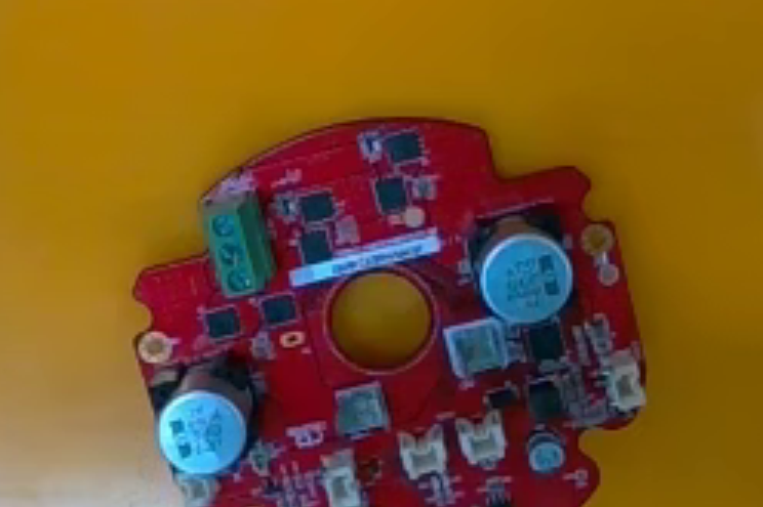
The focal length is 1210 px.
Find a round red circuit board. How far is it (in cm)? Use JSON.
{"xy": [386, 342], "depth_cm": 22.9}
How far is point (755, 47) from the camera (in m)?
0.22
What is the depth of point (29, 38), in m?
0.21
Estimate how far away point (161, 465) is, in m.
0.24
